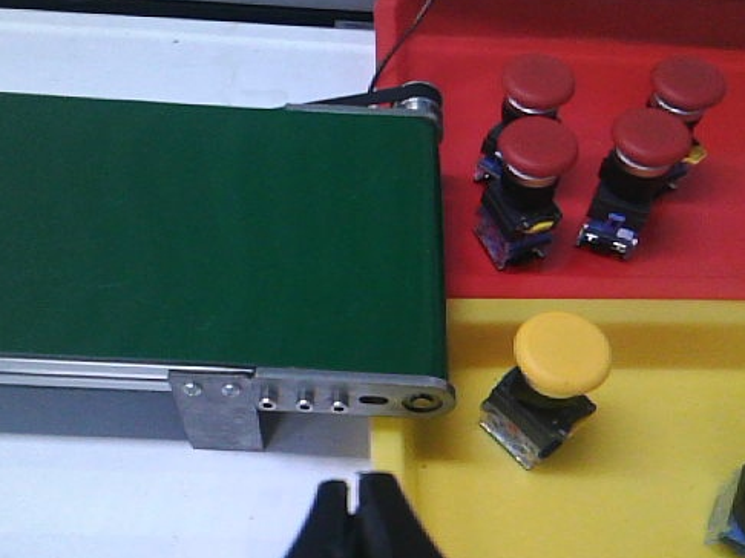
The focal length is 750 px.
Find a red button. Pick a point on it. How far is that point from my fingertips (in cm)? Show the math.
Where the fingertips would meet: pixel (369, 537), depth ≈ 11.7 cm
Red button: pixel (537, 144), depth ≈ 35.8 cm
Forward = object depth − fingertip depth = 35.8 − 11.7 = 24.1 cm
Right of the fingertips ≈ 8.5 cm
Down from the fingertips ≈ -11.9 cm
Straight-line distance = √(forward² + right² + down²) = √(24.1² + 8.5² + (-11.9)²) = 28.2 cm
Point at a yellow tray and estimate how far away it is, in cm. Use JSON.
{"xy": [581, 548], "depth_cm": 32.8}
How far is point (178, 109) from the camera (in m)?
0.371
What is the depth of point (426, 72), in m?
0.503
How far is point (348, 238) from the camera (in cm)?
33.3
